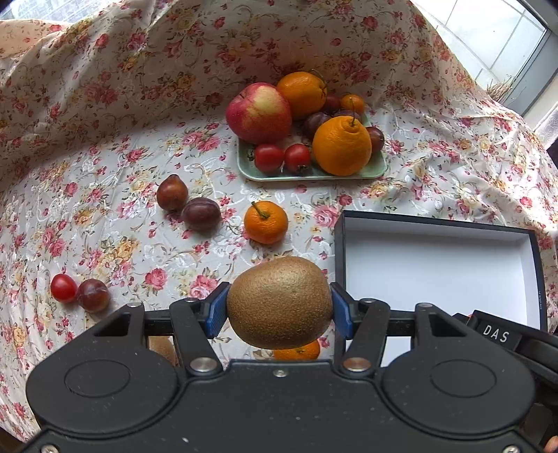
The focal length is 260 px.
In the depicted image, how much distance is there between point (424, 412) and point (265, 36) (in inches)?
14.17

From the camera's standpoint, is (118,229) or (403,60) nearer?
(118,229)

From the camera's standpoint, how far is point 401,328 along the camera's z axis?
90 millimetres

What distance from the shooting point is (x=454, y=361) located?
0.053 metres

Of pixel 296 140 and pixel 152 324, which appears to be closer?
pixel 152 324

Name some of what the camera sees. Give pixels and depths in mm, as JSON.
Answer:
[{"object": "kiwi", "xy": [279, 301], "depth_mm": 114}, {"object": "box", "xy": [436, 265], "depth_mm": 264}, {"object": "floral cloth", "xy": [104, 139], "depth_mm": 316}, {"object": "green tray", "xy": [314, 176], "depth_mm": 292}, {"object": "loose mandarin", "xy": [265, 222], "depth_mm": 244}]

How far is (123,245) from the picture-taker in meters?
0.254

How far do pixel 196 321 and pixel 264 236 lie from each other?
0.544 ft

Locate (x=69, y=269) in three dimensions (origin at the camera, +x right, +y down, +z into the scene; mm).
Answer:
(-256, 52, 234)

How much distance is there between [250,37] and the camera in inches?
10.20

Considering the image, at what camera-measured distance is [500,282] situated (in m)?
0.259

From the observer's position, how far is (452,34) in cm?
183.4

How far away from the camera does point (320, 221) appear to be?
11.04 inches

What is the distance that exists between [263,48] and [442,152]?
0.966 feet

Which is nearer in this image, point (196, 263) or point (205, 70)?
point (196, 263)

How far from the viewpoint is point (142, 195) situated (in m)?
0.281

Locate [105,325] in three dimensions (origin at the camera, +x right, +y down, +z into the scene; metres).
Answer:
(-0.063, 0.035, 0.073)

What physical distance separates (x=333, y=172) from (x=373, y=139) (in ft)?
0.230
